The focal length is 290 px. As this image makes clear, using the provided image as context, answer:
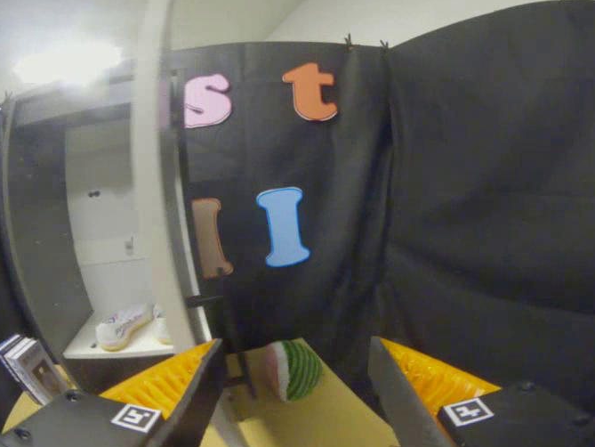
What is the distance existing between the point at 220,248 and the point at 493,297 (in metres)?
0.816

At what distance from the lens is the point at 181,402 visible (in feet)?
0.269

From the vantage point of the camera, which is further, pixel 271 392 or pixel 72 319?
pixel 271 392

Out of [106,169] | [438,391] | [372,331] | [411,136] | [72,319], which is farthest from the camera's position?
[372,331]

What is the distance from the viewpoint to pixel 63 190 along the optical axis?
1.914 feet

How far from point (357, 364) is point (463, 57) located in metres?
1.383

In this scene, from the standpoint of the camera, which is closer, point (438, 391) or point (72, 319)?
point (438, 391)

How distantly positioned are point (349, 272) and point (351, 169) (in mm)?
421

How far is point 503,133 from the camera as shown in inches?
21.12

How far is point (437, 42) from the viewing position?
0.626 metres

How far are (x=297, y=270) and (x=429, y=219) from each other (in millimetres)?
480

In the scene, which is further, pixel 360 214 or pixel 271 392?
pixel 360 214

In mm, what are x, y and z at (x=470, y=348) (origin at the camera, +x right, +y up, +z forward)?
(515, -424, 679)

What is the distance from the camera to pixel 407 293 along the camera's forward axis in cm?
93.1

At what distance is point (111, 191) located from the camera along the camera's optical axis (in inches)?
26.03

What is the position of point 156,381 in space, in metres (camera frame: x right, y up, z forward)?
(-0.059, -0.075, 0.095)

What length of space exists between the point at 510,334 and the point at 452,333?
213 mm

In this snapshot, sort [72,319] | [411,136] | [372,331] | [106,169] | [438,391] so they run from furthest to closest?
[372,331], [411,136], [106,169], [72,319], [438,391]

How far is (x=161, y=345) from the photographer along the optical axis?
500 millimetres

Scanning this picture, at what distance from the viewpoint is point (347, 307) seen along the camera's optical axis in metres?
1.049

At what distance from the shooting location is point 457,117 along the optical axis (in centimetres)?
65.4

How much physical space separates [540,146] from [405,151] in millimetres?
469

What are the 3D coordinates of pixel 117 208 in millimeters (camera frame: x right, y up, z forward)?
(-477, 47, 670)
